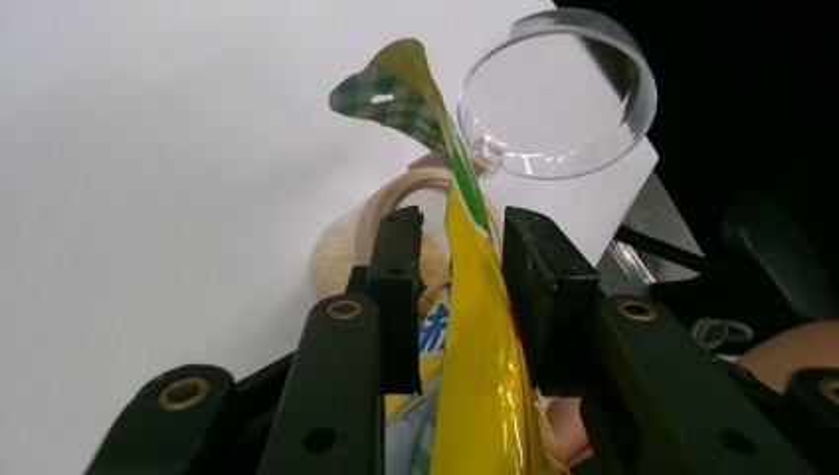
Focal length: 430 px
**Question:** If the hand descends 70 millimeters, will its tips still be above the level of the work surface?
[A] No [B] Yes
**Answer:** B

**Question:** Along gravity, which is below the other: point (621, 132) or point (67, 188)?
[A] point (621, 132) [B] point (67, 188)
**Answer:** B

